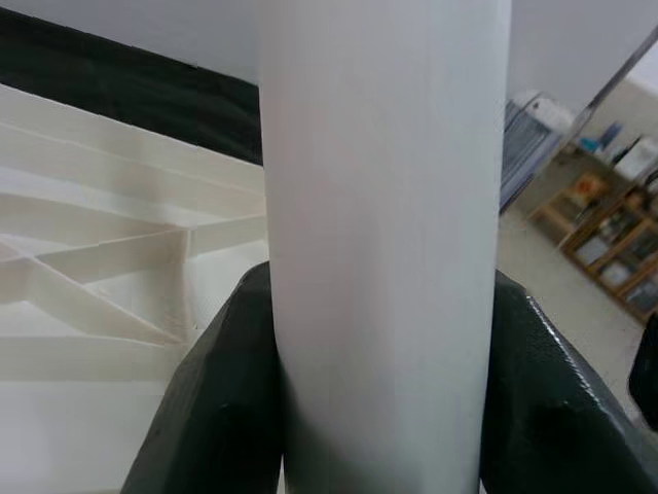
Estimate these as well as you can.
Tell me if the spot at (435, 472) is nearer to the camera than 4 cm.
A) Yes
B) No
B) No

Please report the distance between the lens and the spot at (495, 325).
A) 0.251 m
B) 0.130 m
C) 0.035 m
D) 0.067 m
D) 0.067 m

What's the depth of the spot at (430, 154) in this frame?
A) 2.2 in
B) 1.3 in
A) 2.2 in

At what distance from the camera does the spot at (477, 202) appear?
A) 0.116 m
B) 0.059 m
B) 0.059 m

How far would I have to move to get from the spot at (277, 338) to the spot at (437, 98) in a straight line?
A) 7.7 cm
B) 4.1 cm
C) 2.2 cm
B) 4.1 cm

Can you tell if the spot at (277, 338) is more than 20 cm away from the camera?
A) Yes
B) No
B) No

